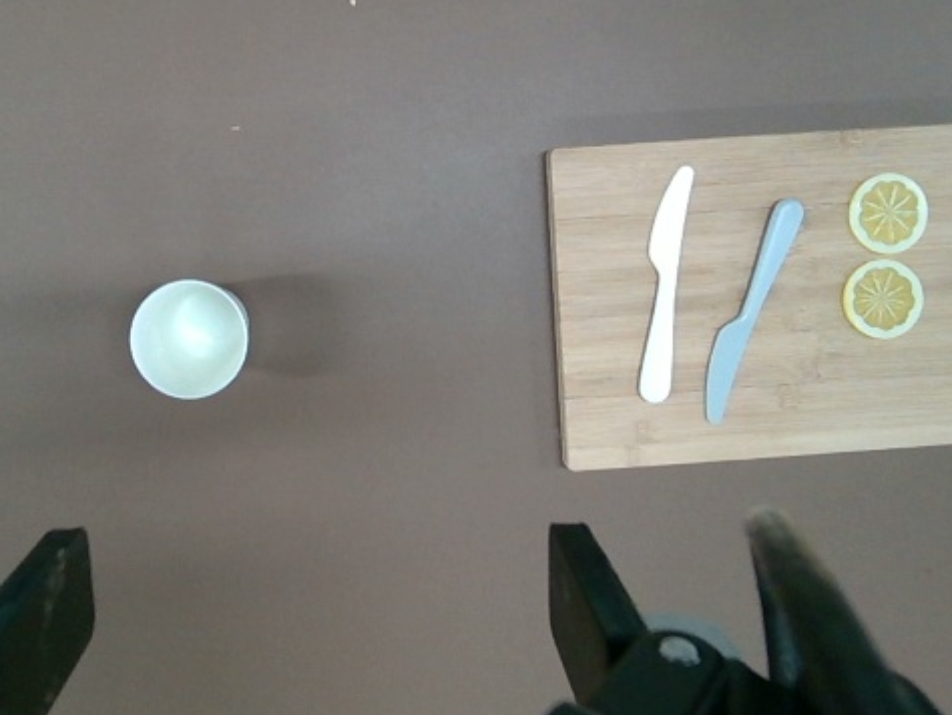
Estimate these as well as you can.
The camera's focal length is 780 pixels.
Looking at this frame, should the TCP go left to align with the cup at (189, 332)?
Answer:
yes
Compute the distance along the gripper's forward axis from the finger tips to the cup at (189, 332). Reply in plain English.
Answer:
In the gripper's forward direction, the gap from the tips to the cup at (189, 332) measures 40 cm.
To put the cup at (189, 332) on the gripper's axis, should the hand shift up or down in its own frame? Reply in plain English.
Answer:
In the tool frame, the vertical direction toward the cup at (189, 332) is down.
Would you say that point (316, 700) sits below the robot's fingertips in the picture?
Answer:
Yes.
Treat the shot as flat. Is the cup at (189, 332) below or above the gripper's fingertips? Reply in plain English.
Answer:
In the shot, the cup at (189, 332) is above the gripper's fingertips.
